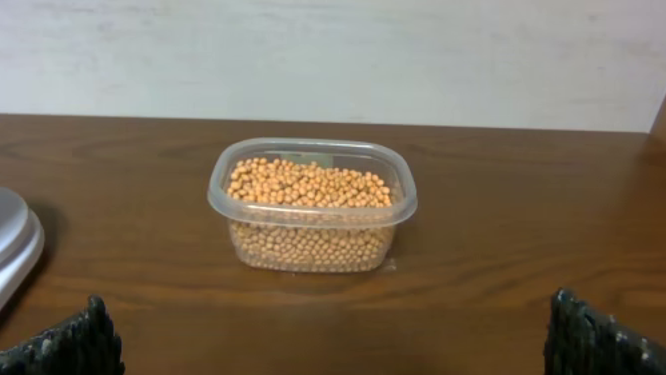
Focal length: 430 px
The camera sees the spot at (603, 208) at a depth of 47.8 centimeters.
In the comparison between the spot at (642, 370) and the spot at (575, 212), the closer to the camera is the spot at (642, 370).
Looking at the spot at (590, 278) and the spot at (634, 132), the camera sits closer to the spot at (590, 278).
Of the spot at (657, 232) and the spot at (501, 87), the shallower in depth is the spot at (657, 232).
